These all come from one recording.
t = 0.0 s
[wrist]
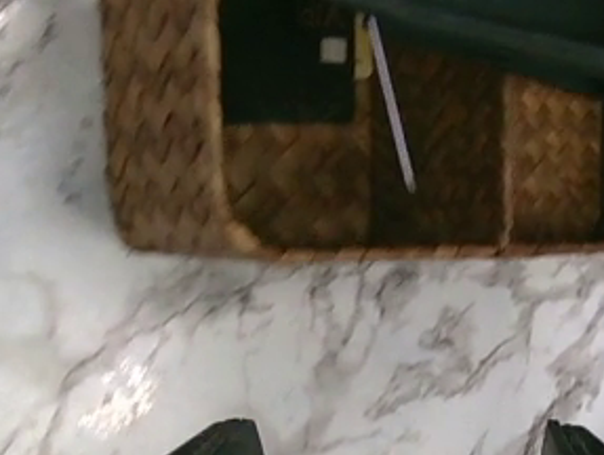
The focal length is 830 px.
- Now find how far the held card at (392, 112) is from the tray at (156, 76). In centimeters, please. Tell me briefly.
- ~11.1 cm
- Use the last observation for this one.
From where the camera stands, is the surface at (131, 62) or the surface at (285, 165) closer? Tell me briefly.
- The surface at (131, 62), it seems.
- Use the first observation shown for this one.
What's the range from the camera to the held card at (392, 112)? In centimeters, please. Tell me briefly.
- 33.3 cm, roughly.
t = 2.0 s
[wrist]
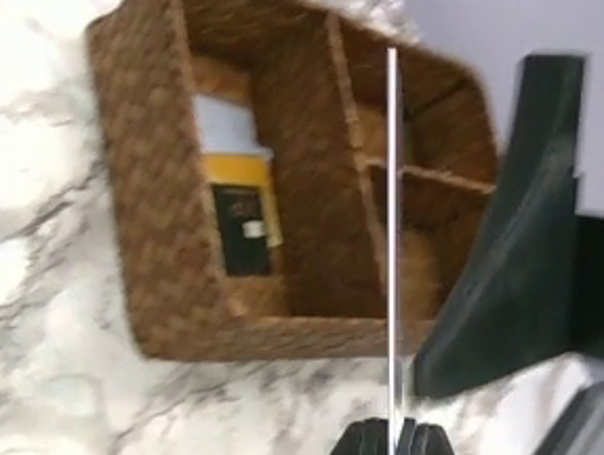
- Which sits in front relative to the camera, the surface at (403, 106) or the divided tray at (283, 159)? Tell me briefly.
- The divided tray at (283, 159) sits closer.
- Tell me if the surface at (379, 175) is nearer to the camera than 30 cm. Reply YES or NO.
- NO
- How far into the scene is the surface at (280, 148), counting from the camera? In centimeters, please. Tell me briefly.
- Depth: 51.8 cm.
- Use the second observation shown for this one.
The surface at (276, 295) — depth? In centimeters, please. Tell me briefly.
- That's 49.7 cm.
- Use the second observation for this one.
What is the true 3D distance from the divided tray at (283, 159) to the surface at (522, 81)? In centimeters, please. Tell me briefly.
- Roughly 26.6 cm in a straight line.
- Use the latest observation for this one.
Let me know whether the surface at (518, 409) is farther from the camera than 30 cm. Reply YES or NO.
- YES
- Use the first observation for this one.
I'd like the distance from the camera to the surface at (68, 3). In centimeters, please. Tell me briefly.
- The surface at (68, 3) sits about 28.6 cm away.
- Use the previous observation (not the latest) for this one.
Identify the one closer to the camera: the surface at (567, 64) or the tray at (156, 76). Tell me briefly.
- It looks like the surface at (567, 64) is nearer.
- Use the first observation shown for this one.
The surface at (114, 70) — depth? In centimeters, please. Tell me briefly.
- Roughly 27.8 cm.
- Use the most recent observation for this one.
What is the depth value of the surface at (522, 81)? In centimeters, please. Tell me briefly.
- Approximately 26.2 cm.
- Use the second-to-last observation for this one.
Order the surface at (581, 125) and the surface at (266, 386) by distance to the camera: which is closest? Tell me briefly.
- The nearer one is the surface at (266, 386).
